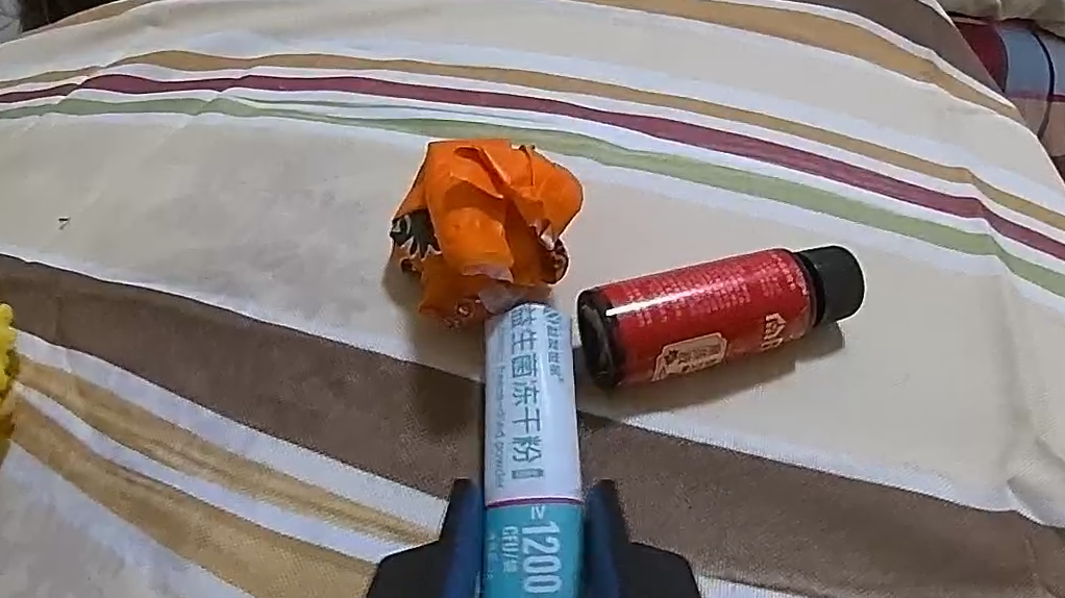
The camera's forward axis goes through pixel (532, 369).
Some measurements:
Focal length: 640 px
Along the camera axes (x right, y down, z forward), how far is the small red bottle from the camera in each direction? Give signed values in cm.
(3.6, -0.5, 13.4)
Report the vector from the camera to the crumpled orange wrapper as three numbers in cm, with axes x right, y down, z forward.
(-1.0, -2.3, 13.1)
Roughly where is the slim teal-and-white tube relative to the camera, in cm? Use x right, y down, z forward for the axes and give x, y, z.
(-0.1, 2.3, 12.1)
